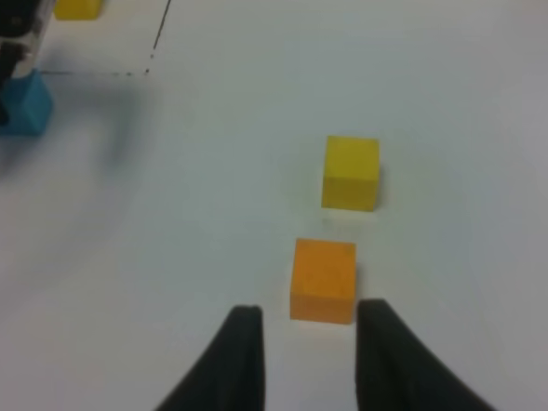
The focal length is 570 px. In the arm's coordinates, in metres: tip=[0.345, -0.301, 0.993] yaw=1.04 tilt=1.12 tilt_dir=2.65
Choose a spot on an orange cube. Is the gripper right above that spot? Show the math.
Orange cube: at (322, 279)
Spot straight below the gripper: below the image
Error right in the image: about 0.013 m
Error up in the image: about 0.138 m
Image right, in the arm's axes = (cos(yaw), sin(yaw)) = (cos(1.04), sin(1.04)) = (0.506, 0.862)
Image up, in the arm's axes = (-sin(yaw), cos(yaw)) = (-0.862, 0.506)
Move = error right * image right + error up * image up = 0.013 * (0.506, 0.862) + 0.138 * (-0.862, 0.506) = (-0.112, 0.081) m
New position = tip + move = (0.345, -0.301) + (-0.112, 0.081) = (0.233, -0.220) m
Length of the move = sqrt((-0.112)^2 + 0.081^2) = 0.138 m
Lined up (within 0.02 m)? 0.138 >= 0.02, so no
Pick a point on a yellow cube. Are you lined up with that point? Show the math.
Yellow cube: at (350, 172)
Spot straight below the gripper: below the image
Error right in the image: about 0.038 m
Error up in the image: about 0.223 m
Image right, in the arm's axes = (cos(yaw), sin(yaw)) = (cos(1.04), sin(1.04)) = (0.506, 0.862)
Image up, in the arm's axes = (-sin(yaw), cos(yaw)) = (-0.862, 0.506)
Move = error right * image right + error up * image up = 0.038 * (0.506, 0.862) + 0.223 * (-0.862, 0.506) = (-0.173, 0.146) m
New position = tip + move = (0.345, -0.301) + (-0.173, 0.146) = (0.172, -0.155) m
Length of the move = sqrt((-0.173)^2 + 0.146^2) = 0.226 m
Lined up (within 0.02 m)? 0.226 >= 0.02, so no
